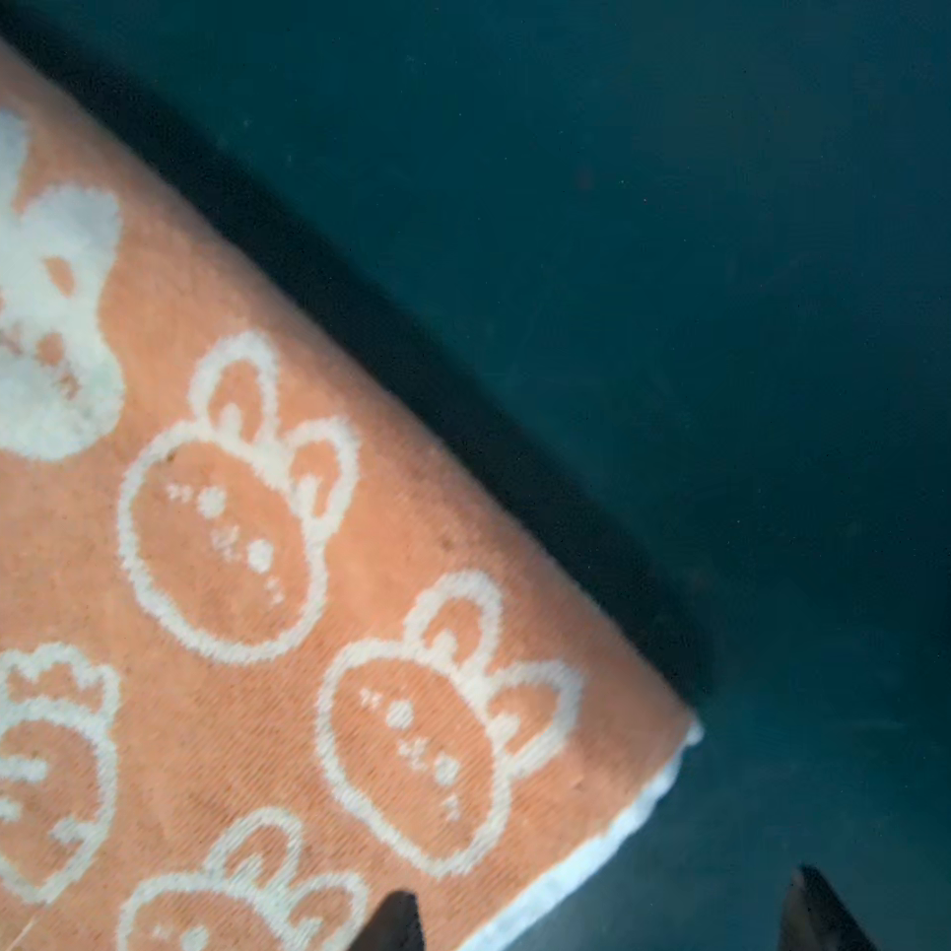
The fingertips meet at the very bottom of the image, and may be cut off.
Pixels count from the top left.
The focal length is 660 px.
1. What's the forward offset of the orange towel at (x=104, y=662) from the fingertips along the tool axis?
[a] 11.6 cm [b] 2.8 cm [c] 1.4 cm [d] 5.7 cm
[d]
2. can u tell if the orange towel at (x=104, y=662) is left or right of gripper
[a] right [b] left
[b]
